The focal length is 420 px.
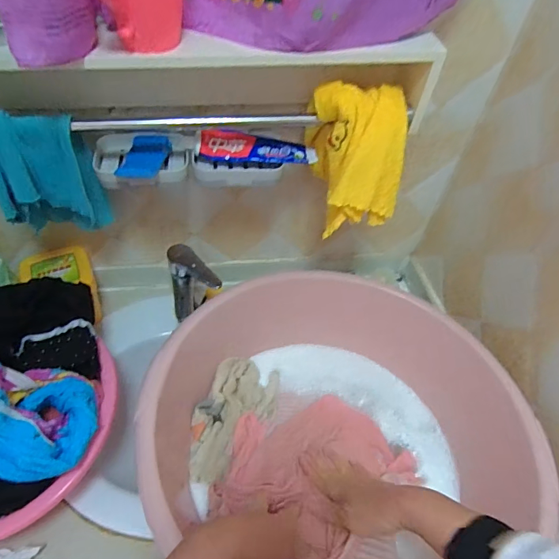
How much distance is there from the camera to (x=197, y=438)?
22.66 inches

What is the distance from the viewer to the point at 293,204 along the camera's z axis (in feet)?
2.579

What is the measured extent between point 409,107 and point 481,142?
0.626 ft

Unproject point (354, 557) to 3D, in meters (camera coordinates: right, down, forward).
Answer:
(0.075, 0.285, 0.419)

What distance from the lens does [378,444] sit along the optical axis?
595 millimetres

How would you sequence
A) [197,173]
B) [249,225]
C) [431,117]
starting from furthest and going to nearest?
[249,225] → [431,117] → [197,173]

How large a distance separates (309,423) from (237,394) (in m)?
0.112

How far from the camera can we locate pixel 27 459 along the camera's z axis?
1.379ft

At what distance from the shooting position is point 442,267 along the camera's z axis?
2.667 feet

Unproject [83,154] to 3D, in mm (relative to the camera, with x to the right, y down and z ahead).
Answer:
(-264, -167, 556)

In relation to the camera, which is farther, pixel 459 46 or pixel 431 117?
pixel 431 117

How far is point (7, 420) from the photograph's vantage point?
0.412m

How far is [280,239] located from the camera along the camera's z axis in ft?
2.751

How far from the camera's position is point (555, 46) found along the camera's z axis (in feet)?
1.849

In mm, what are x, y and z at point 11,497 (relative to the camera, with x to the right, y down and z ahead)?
(-314, 255, 443)

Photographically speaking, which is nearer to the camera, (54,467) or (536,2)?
(54,467)

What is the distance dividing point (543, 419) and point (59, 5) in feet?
2.384

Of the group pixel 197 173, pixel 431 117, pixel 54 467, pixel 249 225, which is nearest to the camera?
pixel 54 467

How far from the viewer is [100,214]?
0.622 metres

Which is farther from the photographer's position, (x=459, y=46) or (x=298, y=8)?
(x=459, y=46)

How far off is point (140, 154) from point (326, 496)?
50.3cm

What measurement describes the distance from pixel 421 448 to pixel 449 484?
57 millimetres

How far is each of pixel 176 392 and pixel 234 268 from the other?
0.355 metres
